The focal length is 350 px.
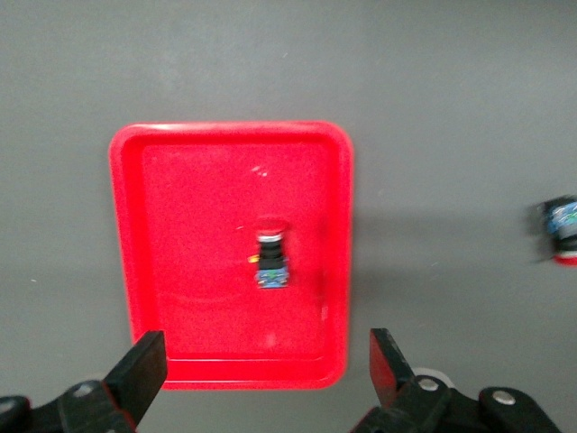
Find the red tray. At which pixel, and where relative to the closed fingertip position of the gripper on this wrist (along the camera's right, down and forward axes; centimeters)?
[153,226], offset (-15.6, -5.4, 25.8)

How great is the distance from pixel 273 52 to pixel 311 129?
0.309ft

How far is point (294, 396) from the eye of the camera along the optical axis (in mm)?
485

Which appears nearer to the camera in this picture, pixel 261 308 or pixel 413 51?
pixel 413 51

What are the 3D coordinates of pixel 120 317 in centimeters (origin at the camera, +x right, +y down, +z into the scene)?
(-22.3, 12.6, 45.4)

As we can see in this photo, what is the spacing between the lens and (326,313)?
0.448 m

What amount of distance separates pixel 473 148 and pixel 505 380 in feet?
1.066

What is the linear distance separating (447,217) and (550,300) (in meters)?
0.184

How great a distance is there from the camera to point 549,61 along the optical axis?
38.0 cm

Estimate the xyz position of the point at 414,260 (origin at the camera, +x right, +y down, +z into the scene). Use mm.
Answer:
(154, 50, 436)

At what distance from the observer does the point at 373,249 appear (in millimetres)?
432

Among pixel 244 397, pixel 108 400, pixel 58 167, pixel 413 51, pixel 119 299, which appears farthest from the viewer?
pixel 244 397

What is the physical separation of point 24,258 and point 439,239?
517mm

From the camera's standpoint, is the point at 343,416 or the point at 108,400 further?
the point at 343,416

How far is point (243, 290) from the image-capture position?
1.455ft

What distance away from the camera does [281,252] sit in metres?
0.408

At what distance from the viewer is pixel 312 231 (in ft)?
1.392

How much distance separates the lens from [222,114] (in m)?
0.392

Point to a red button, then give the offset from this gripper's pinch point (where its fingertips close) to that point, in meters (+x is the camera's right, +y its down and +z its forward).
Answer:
(271, 253), offset (-0.012, -0.025, 0.240)
